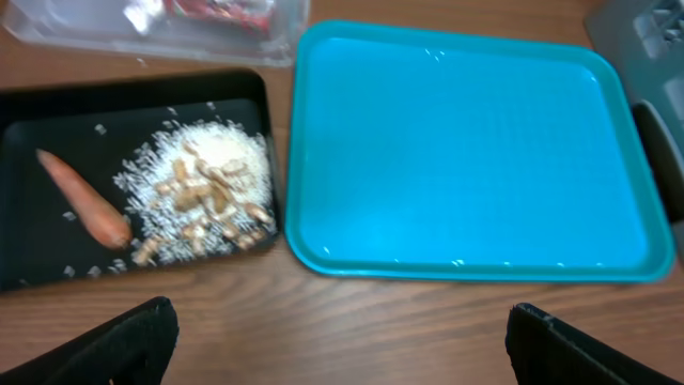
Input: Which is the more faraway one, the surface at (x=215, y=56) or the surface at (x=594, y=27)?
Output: the surface at (x=594, y=27)
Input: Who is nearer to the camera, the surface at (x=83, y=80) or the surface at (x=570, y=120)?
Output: the surface at (x=83, y=80)
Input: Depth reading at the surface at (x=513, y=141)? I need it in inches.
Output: around 16.1 inches
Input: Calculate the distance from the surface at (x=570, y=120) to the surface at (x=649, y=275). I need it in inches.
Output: around 7.6 inches
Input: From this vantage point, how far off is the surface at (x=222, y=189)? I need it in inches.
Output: around 13.0 inches
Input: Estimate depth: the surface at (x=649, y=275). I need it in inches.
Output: around 14.1 inches
